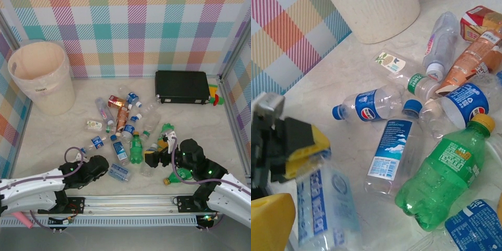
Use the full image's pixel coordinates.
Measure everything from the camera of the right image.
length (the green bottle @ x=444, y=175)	15.7 cm
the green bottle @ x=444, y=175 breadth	5.6 cm
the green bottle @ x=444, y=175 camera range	22.9 cm
